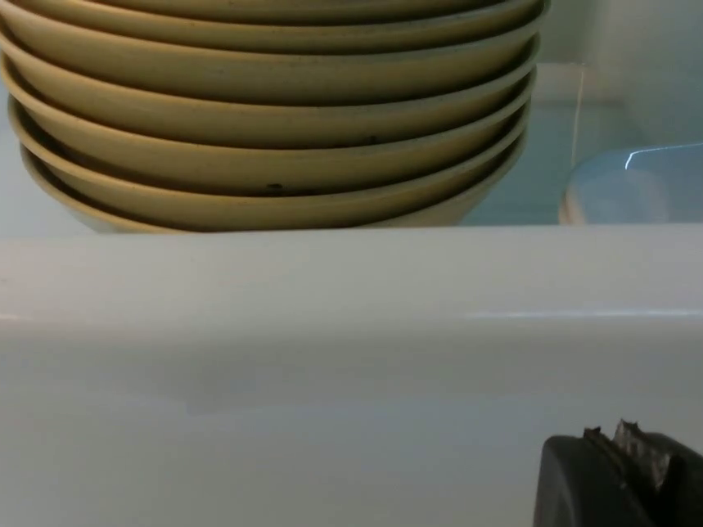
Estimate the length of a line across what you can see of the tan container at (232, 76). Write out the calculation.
Actual size: about 16.1 cm
Opposite edges: (29, 49), (513, 62)
Size in the image = sqrt((513 - 29)^2 + (62 - 49)^2) = 484 px
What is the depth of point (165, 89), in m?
0.226
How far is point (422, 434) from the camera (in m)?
0.154
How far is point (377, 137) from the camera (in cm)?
23.6
